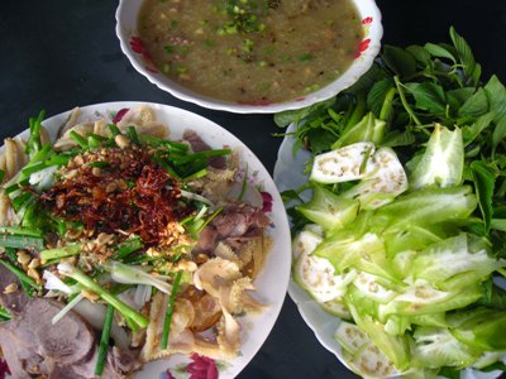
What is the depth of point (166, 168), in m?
0.403
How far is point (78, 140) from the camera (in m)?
0.421
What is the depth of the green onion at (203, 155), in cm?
45.1
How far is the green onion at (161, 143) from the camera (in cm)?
45.8
